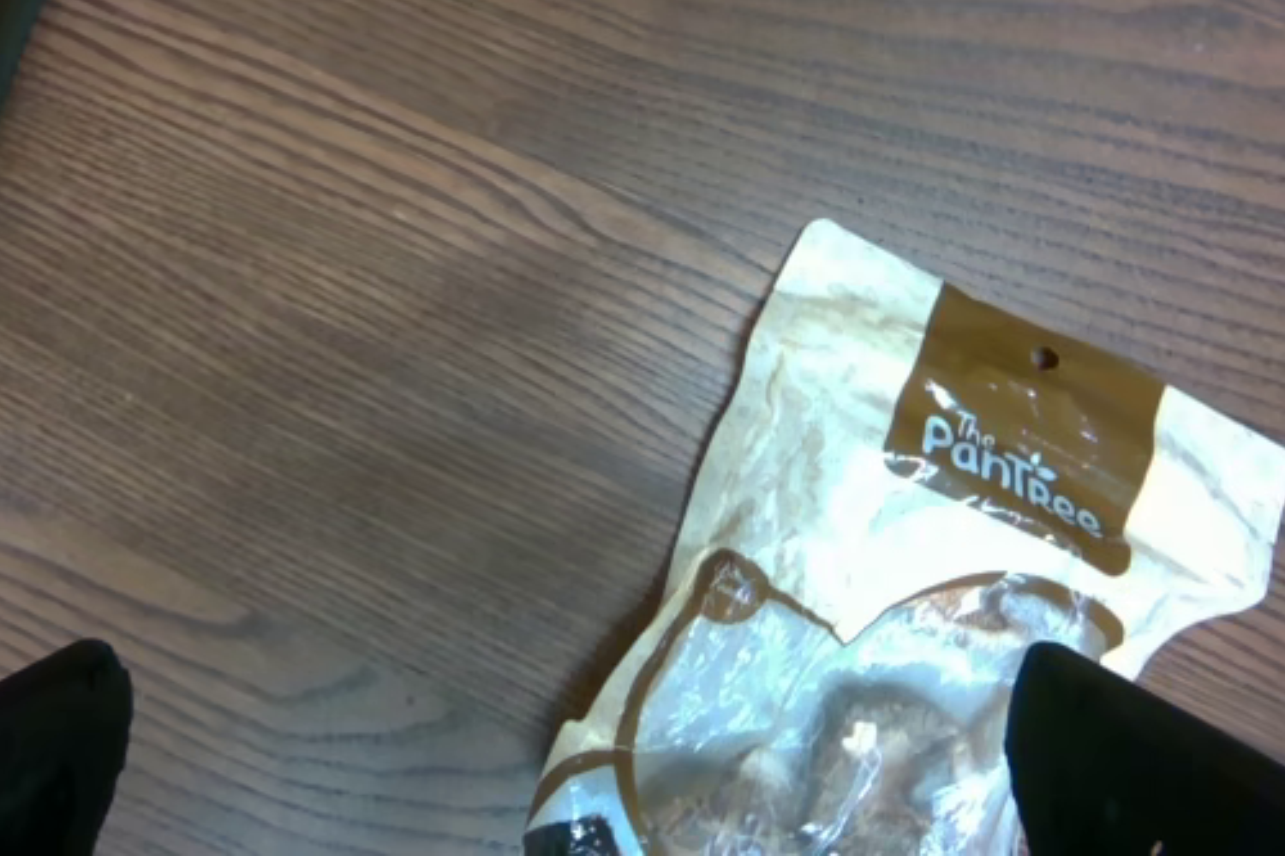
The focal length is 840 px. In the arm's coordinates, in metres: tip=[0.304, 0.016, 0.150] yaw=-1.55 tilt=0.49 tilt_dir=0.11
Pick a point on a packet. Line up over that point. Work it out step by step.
Packet: at (975, 497)
Where the gripper would land: (577, 524)
Gap right in the picture ≈ 0.105 m
Gap up in the picture ≈ 0.013 m
Picture right, in the arm's axes = (cos(yaw), sin(yaw)) = (cos(-1.55), sin(-1.55)) = (0.021, -1.000)
Picture up, in the arm's axes = (-sin(yaw), cos(yaw)) = (1.000, 0.021)
Move = gap right × picture right + gap up × picture up = 0.105 × (0.021, -1.000) + 0.013 × (1.000, 0.021) = (0.015, -0.105) m
Goal = tip + move = (0.304, 0.016) + (0.015, -0.105) = (0.319, -0.089) m
Distance to move = √(0.015² + (-0.105)²) = 0.106 m
Already lined up (within 0.02 m)? 0.106 ≥ 0.02, so no
